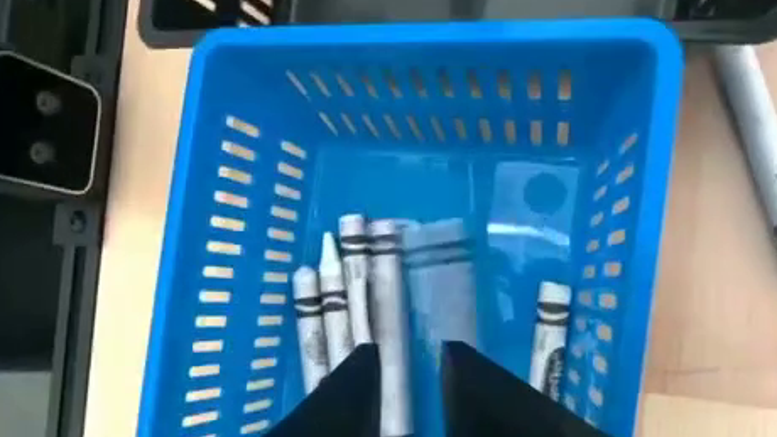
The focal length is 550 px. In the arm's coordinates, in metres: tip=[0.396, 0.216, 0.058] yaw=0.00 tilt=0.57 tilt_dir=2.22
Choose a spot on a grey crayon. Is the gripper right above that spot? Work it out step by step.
Grey crayon: at (394, 404)
Where the gripper would land: (473, 345)
Gap right in the picture: about -0.022 m
Gap up in the picture: about -0.017 m
Picture right, in the arm's axes = (cos(yaw), sin(yaw)) = (cos(0.00), sin(0.00)) = (1.000, 0.000)
Picture up, in the arm's axes = (-sin(yaw), cos(yaw)) = (0.000, 1.000)
Move = gap right * picture right + gap up * picture up = -0.022 * (1.000, 0.000) + (-0.017) * (0.000, 1.000) = (-0.022, -0.017) m
Target = tip + move = (0.396, 0.216) + (-0.022, -0.017) = (0.374, 0.199) m
Length of the move = sqrt((-0.022)^2 + (-0.017)^2) = 0.028 m
Lined up (within 0.02 m)? 0.028 >= 0.02, so no
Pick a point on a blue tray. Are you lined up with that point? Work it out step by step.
Blue tray: at (233, 215)
Where the gripper would land: (473, 345)
Gap right in the picture: about -0.060 m
Gap up in the picture: about 0.037 m
Picture right, in the arm's axes = (cos(yaw), sin(yaw)) = (cos(0.00), sin(0.00)) = (1.000, 0.000)
Picture up, in the arm's axes = (-sin(yaw), cos(yaw)) = (0.000, 1.000)
Move = gap right * picture right + gap up * picture up = -0.060 * (1.000, 0.000) + 0.037 * (0.000, 1.000) = (-0.060, 0.037) m
Target = tip + move = (0.396, 0.216) + (-0.060, 0.037) = (0.336, 0.253) m
Length of the move = sqrt((-0.060)^2 + 0.037^2) = 0.070 m
Lined up (within 0.02 m)? 0.070 >= 0.02, so no
